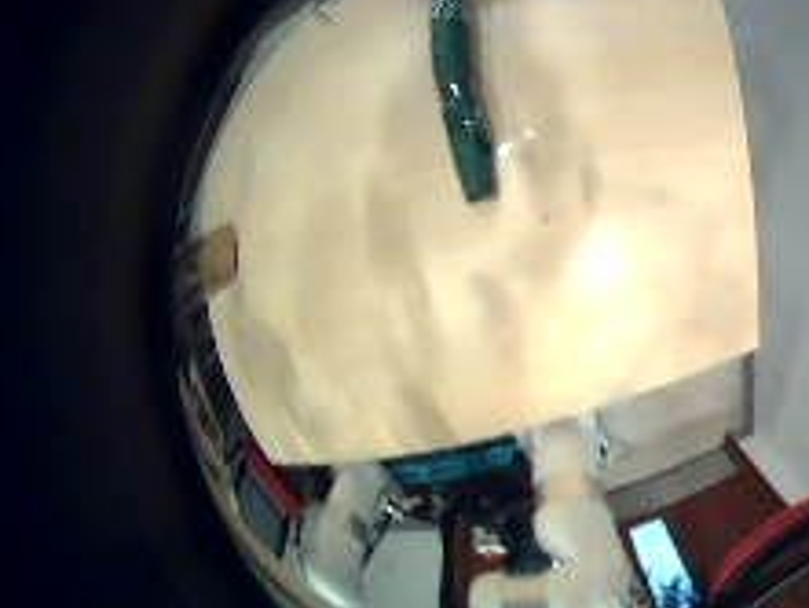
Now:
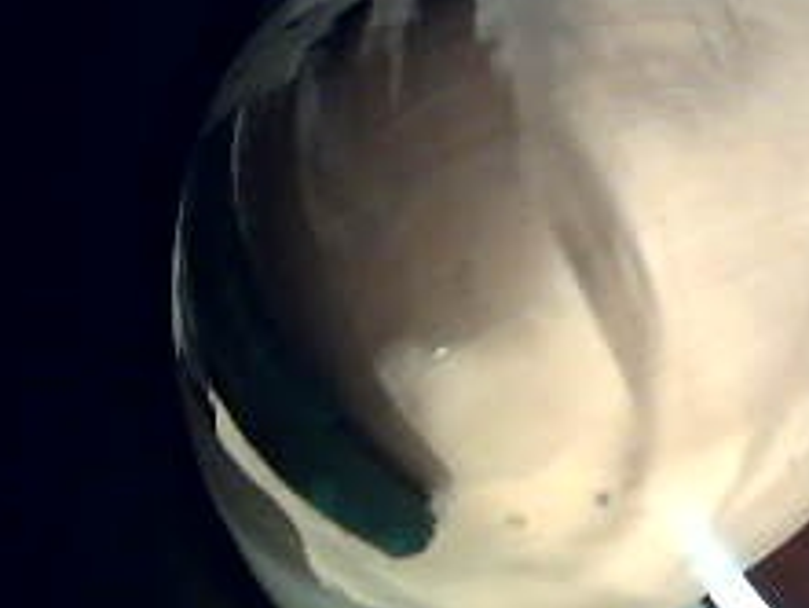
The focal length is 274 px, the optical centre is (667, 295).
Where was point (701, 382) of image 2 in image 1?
[590, 184]
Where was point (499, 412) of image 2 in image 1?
[532, 171]
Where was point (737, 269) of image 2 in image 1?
[606, 152]
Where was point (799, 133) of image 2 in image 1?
[639, 116]
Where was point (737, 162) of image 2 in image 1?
[611, 123]
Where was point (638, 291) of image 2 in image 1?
[576, 150]
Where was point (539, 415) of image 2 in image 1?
[542, 175]
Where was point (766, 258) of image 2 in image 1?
[618, 151]
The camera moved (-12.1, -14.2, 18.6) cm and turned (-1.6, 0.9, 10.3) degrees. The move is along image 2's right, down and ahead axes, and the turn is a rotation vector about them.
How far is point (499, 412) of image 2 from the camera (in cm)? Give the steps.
In image 1: (532, 171)
Lens distortion: too large to triangulate
Estimated depth ~ 6.5 cm
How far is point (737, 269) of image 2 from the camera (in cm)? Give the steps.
In image 1: (606, 152)
Lens distortion: too large to triangulate
Estimated depth ~ 8.7 cm
